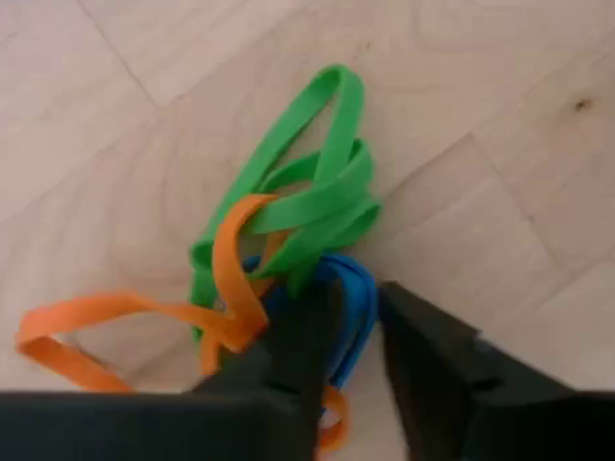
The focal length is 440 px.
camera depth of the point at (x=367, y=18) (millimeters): 99
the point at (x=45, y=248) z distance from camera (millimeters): 101
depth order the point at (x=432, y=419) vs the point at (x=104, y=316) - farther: point at (x=104, y=316)
